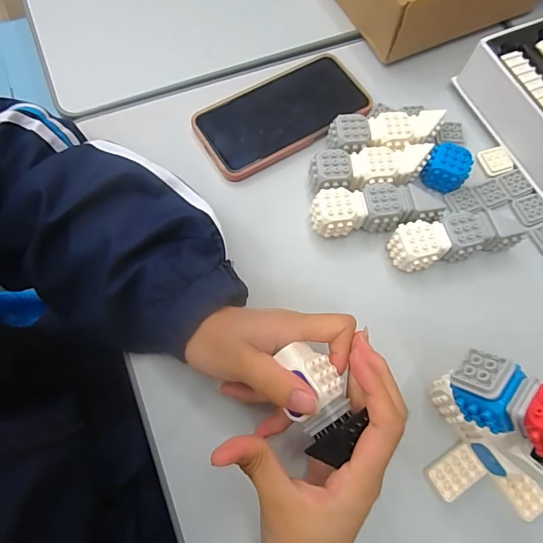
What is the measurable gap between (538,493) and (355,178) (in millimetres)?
277

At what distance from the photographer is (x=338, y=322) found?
10.67 inches

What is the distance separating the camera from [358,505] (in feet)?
0.745

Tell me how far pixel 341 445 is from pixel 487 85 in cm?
36.1

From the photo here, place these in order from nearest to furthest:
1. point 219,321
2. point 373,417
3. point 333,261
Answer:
point 373,417 < point 219,321 < point 333,261

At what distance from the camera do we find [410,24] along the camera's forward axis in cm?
39.3

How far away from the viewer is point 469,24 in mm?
429

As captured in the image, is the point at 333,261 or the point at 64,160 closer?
the point at 64,160

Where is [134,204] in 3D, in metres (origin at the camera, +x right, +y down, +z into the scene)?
(-0.104, -0.051, 0.317)

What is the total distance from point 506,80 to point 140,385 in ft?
1.374

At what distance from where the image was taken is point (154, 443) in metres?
0.313

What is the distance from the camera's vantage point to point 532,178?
1.282ft

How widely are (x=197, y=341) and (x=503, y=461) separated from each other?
21.8cm

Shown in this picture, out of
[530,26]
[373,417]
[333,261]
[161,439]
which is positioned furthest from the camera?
[530,26]

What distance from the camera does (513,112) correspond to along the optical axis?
1.278 feet

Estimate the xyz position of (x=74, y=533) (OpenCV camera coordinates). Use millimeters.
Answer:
(-133, 176, 281)

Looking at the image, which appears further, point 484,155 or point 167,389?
point 484,155

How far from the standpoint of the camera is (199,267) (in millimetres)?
309

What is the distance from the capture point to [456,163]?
36.7cm

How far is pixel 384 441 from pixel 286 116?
0.308 metres

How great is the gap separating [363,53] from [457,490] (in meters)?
0.433

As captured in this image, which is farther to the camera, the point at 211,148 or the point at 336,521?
the point at 211,148

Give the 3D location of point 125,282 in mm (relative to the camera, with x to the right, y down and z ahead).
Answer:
(-105, 8, 299)
